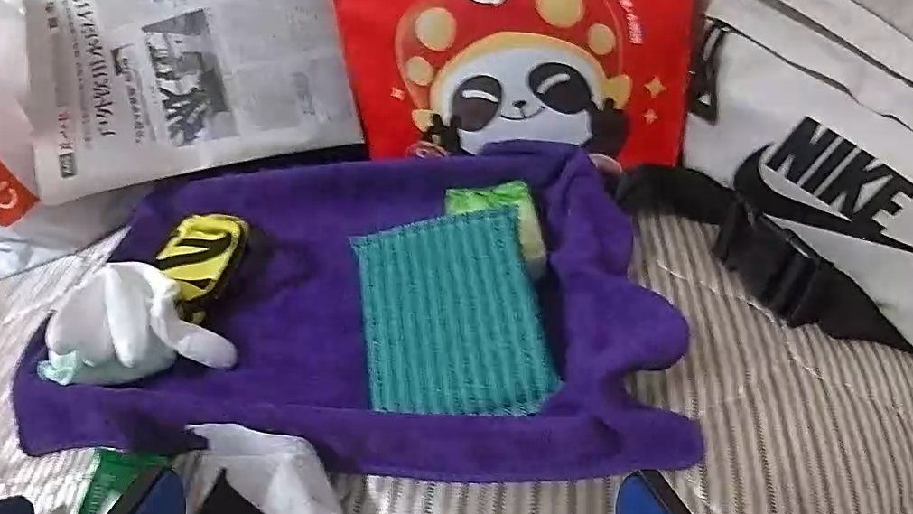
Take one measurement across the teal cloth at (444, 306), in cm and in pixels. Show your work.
Physical size ~ 8.9 cm
Opposite edges: (362, 316), (537, 296)
Size in the image = sqrt((537 - 362)**2 + (316 - 296)**2) = 176 px
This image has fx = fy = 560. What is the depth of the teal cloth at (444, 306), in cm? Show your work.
Distance = focal length * physical size / size in the image = 560 * 8.9 / 176 = 28.3 cm
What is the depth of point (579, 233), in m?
0.295
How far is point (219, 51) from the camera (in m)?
0.357
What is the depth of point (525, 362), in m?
0.250
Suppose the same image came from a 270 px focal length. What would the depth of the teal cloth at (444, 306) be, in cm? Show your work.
Distance = focal length * physical size / size in the image = 270 * 8.9 / 176 = 13.7 cm
